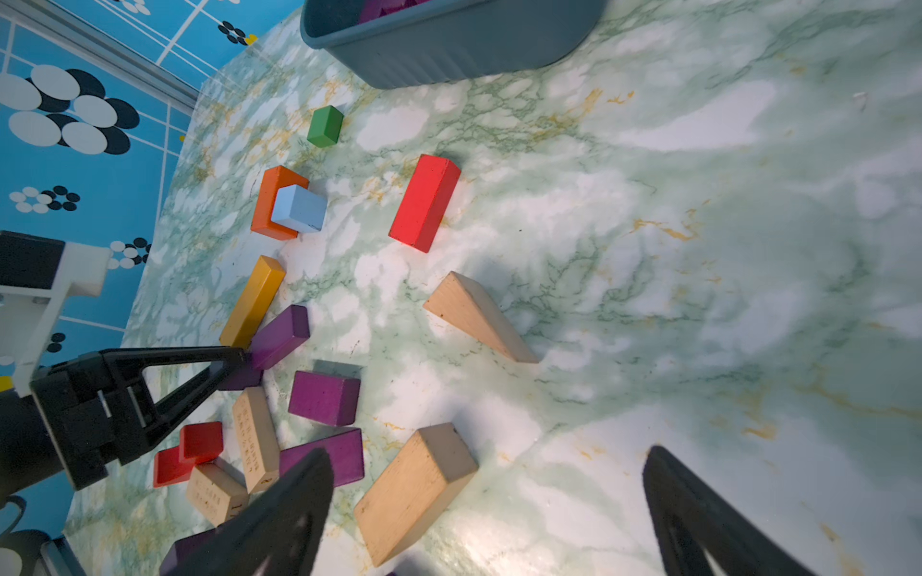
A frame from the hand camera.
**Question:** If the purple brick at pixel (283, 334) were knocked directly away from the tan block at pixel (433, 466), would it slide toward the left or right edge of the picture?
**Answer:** Left.

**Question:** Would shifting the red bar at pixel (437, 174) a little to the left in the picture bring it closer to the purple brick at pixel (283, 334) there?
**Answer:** Yes.

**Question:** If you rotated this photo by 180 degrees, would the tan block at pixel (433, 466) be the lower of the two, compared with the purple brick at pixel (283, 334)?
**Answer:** No.

